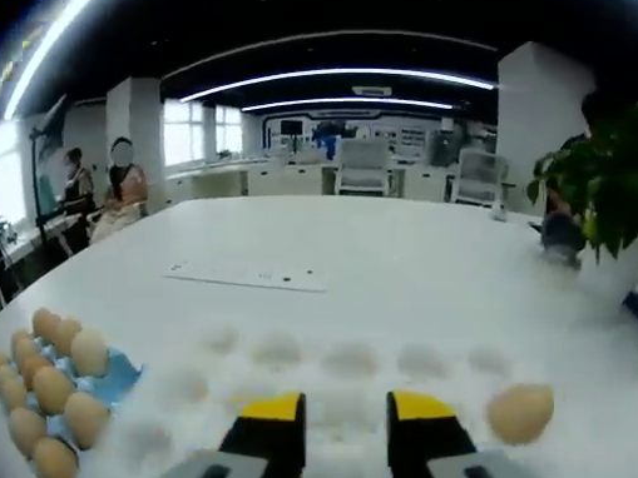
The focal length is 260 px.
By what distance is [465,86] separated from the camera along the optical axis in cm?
431.1

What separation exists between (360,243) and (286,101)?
21.022ft

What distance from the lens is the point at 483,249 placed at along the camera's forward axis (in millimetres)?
414

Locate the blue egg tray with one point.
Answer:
(118, 372)

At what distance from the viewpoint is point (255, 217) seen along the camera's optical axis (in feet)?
2.14

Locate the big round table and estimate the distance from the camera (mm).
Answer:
(444, 262), 370 mm

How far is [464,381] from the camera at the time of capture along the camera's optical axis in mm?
155

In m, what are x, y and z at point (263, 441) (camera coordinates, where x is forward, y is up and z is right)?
(0.060, -0.059, -0.019)

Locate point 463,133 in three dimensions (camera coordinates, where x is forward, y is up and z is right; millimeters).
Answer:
(4987, 2521, 3158)

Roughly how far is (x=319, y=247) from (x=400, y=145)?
6.04 m

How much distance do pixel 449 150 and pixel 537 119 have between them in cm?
114.8

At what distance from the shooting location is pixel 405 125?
18.210 ft

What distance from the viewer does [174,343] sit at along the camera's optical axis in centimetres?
21.7

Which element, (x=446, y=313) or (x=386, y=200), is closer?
(x=446, y=313)

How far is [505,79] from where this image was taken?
91.07 inches

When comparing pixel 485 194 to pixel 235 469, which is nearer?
pixel 235 469

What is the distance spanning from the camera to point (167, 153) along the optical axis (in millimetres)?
4446

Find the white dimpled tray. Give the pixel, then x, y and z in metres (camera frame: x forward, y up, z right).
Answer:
[356,376], at (0.172, -0.100, 0.026)

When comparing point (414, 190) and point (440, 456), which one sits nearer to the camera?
point (440, 456)

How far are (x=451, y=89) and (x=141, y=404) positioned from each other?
650.3 cm
